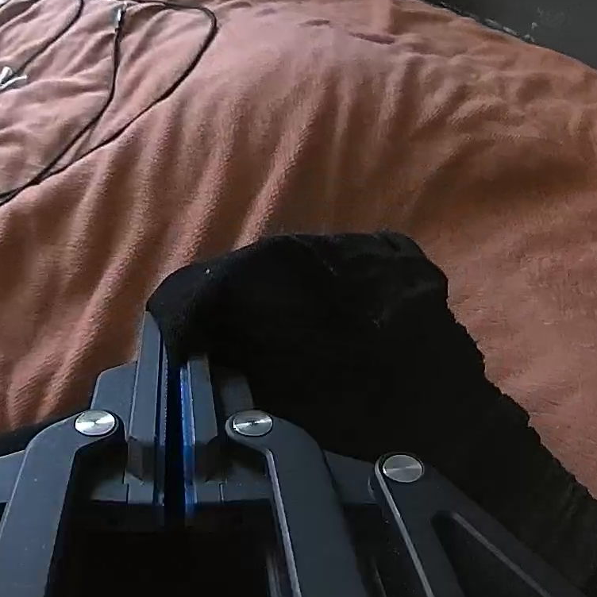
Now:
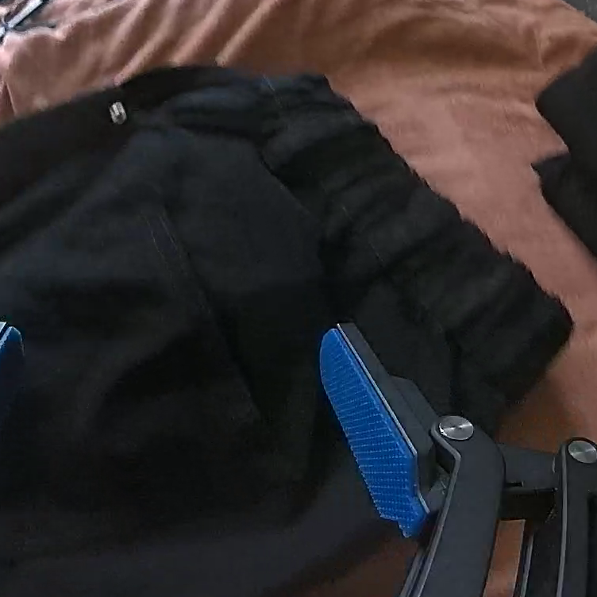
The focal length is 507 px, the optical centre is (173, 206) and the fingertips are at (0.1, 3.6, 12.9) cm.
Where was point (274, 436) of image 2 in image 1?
out of view
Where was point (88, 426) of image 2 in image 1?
out of view
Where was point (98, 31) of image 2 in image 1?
[44, 224]
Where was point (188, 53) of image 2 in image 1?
[186, 255]
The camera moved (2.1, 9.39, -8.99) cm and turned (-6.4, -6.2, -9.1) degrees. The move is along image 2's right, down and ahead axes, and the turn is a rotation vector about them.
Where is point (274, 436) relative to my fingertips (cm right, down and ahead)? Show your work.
Match in image 1: out of view, so can't triangulate
Depth ≈ 14.7 cm
Right of the camera ≈ 3.2 cm
Down from the camera ≈ 7.3 cm
Offset = (right, down, depth) - fingertips = (3.2, 7.3, 14.7) - (0.1, 3.6, 12.9) = (3.1, 3.7, 1.8) cm
Would the fingertips close on that exact spot? no
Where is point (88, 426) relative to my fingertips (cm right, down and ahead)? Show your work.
Match in image 1: out of view, so can't triangulate
Depth ≈ 15.5 cm
Right of the camera ≈ -2.8 cm
Down from the camera ≈ 7.3 cm
Offset = (right, down, depth) - fingertips = (-2.8, 7.3, 15.5) - (0.1, 3.6, 12.9) = (-2.9, 3.7, 2.6) cm
Would the fingertips close on that exact spot? no
